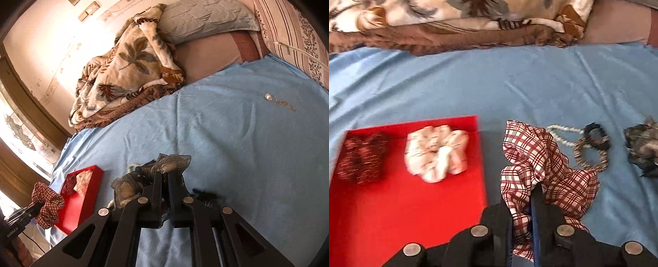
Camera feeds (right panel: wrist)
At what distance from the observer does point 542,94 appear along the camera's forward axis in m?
0.400

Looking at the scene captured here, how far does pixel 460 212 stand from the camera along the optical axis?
0.852ft

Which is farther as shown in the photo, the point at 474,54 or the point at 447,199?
the point at 474,54

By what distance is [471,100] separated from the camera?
39.8 cm

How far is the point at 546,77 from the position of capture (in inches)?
17.08

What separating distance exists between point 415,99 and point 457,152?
0.610 feet

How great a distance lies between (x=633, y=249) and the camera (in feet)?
0.184

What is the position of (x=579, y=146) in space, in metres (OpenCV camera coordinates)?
(0.130, 0.021, 0.314)

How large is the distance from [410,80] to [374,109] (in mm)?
105

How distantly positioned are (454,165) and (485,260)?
219mm

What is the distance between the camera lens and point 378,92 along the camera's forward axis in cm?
42.5

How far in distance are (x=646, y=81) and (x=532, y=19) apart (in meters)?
0.324

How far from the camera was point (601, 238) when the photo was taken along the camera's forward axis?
22.1cm

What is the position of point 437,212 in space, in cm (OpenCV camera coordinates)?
(-7.3, 10.0, 26.0)

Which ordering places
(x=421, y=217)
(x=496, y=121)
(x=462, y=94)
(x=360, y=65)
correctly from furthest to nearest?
(x=360, y=65) > (x=462, y=94) > (x=496, y=121) > (x=421, y=217)

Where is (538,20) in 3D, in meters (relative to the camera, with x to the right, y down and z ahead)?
(0.108, -0.289, 0.496)

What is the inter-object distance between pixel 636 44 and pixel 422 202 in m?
0.707

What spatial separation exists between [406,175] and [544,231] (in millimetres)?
265

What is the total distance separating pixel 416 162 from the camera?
0.277 metres

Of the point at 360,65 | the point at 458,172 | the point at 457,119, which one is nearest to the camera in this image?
the point at 458,172

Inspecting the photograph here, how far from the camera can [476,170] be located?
299mm

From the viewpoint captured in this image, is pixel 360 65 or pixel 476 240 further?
pixel 360 65

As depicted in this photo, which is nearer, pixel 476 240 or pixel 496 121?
pixel 476 240
